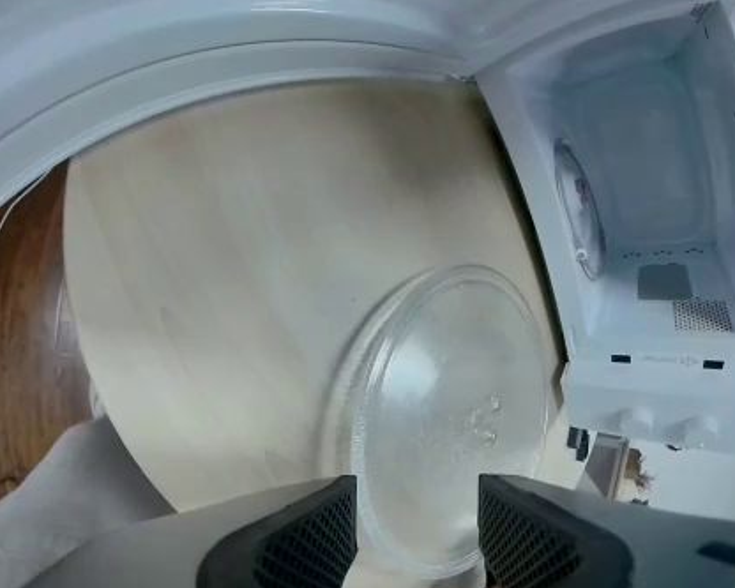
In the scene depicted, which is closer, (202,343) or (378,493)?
(202,343)

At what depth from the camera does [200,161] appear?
11.4cm

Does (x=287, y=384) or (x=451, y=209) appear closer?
(x=287, y=384)

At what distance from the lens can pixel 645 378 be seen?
0.182 meters

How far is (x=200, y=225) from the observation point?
0.113 m

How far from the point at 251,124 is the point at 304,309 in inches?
3.88

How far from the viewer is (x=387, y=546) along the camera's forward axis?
13.1cm

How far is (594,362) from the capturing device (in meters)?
0.239

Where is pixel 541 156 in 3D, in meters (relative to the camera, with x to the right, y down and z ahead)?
(0.147, -0.132, 0.202)

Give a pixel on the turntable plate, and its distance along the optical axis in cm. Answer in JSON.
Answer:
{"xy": [437, 410], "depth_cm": 17.0}

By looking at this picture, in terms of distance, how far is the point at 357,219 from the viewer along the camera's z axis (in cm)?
15.5

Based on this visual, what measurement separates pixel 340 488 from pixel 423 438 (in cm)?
9.9

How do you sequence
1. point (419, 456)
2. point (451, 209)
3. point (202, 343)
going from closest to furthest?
point (202, 343) < point (419, 456) < point (451, 209)

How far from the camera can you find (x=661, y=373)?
17.0 centimetres

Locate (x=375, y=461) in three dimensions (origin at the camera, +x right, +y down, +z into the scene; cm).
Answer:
(0.2, 9.9, 13.9)

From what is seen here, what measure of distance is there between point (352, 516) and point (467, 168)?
25.4 cm

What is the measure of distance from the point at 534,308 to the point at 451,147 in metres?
0.189

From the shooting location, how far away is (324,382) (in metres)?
0.132
